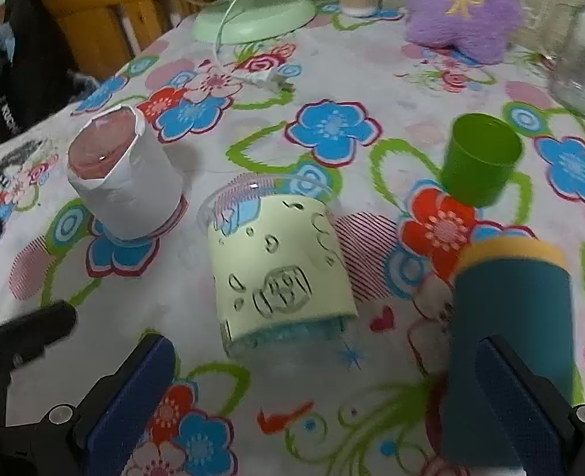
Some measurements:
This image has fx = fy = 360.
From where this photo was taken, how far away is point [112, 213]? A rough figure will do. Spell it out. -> eight inches
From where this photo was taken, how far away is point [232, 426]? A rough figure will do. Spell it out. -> seven inches
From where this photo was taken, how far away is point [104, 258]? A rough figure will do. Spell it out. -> nine inches
